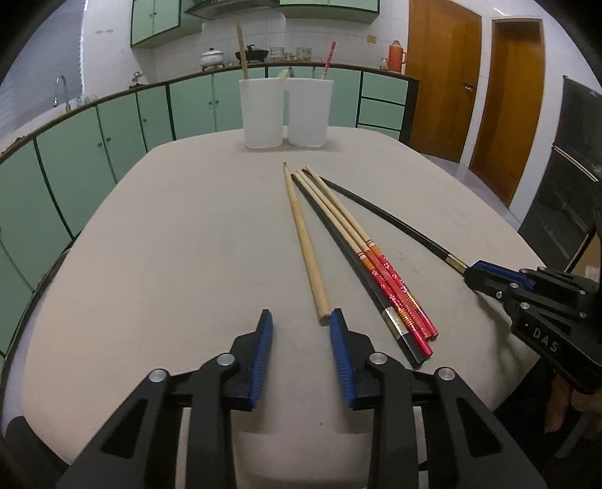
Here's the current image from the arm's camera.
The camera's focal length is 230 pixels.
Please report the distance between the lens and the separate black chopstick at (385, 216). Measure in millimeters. Roughly 213 millimeters from the viewpoint.
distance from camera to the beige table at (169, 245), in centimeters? Depth: 17.5 centimeters.
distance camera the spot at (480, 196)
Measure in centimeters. Approximately 149.2 centimeters.
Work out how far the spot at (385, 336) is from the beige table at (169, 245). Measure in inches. About 7.0 inches, straight-line.
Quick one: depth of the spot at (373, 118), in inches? The camera is 61.0 inches from the spot at (373, 118).
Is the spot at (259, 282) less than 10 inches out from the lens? Yep
